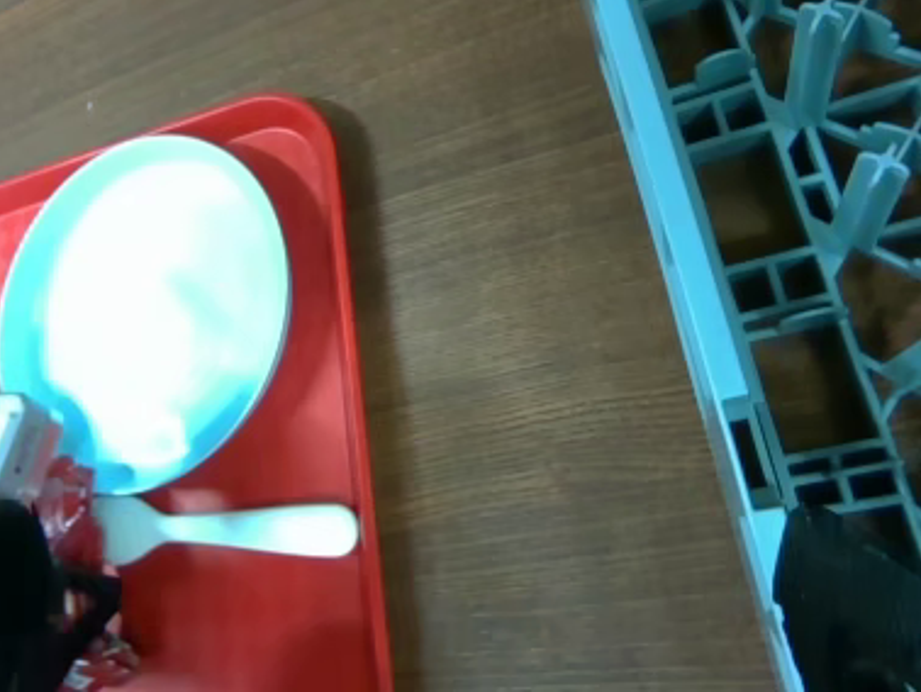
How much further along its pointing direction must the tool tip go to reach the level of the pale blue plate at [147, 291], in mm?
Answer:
about 304 mm
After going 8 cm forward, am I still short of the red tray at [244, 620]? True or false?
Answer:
true
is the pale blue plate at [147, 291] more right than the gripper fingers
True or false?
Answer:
false
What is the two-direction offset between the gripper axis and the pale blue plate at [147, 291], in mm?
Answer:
141 mm left and 124 mm down
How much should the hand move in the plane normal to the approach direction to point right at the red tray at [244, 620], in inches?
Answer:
2.9 in left and 9.0 in down
